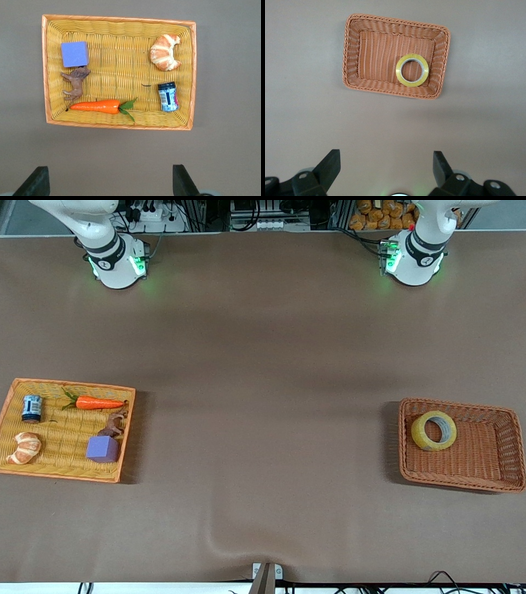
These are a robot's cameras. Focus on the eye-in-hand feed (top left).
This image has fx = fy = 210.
How wide is the tray @ (190, 69) from the gripper's point of view, in m? Format: JSON
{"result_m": 0.394}
Give me the range from the camera to the tray @ (190, 69). Measure in m. Format: JSON
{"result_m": 0.558}
